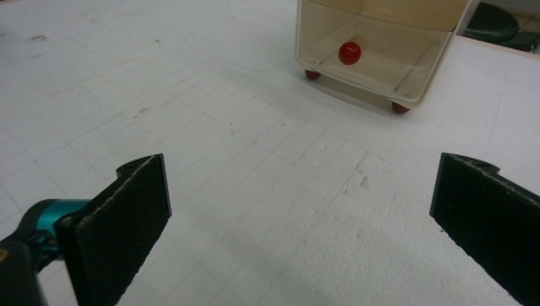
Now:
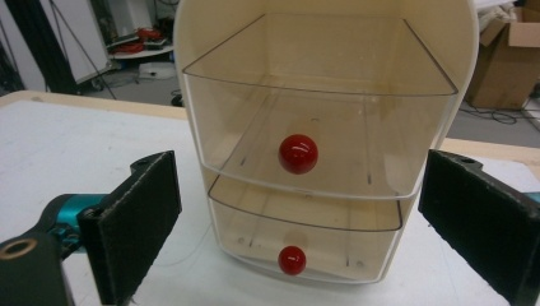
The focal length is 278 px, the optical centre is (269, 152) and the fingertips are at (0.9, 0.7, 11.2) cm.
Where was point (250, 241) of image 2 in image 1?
[320, 62]
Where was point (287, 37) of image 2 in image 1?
out of view
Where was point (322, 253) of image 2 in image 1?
[376, 81]
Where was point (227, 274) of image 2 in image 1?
[295, 85]
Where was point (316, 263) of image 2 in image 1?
[369, 84]
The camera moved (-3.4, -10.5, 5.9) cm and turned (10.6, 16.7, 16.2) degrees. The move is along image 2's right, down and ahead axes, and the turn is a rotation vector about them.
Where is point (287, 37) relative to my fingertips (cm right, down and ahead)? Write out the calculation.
Match in image 1: out of view, so can't triangulate
Depth by eye ≈ 26.8 cm
Right of the camera = (x − centre x) × depth ÷ focal length = (287 − 269) × 26.8 ÷ 278 = 1.7 cm
Down from the camera = (y − centre y) × depth ÷ focal length = (37 − 152) × 26.8 ÷ 278 = -11.1 cm
Offset = (right, down, depth) − fingertips = (1.7, -11.1, 26.8) − (0.9, 0.7, 11.2) = (0.8, -11.8, 15.6) cm
Between the fingers? no
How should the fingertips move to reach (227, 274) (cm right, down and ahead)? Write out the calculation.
Match in image 1: (295, 85)
Lens distortion: small
Without the rotation = (295, 85) rotated by (-10.6, -16.7, -16.2) degrees = (202, 143)
Shift in y = 143 − 274 = -131 px
Pixels from centre = 143 − 152 = -9 px
Depth = (focal length × move down − pixels from centre × move ahead) ÷ shift = (278 × (-10.5) − (-9) × 5.9) ÷ (-131) = (-2919 − (-53.1)) ÷ (-131) = -2865.9 ÷ (-131) = 21.9 cm
Right of the camera = (x − centre x) × depth ÷ focal length = (227 − 269) × 21.9 ÷ 278 = -3.3 cm
Down from the camera = (y − centre y) × depth ÷ focal length = (274 − 152) × 21.9 ÷ 278 = 9.6 cm
Offset = (right, down, depth) − fingertips = (-3.3, 9.6, 21.9) − (0.9, 0.7, 11.2) = (-4.2, 8.9, 10.7) cm
Between the fingers? no
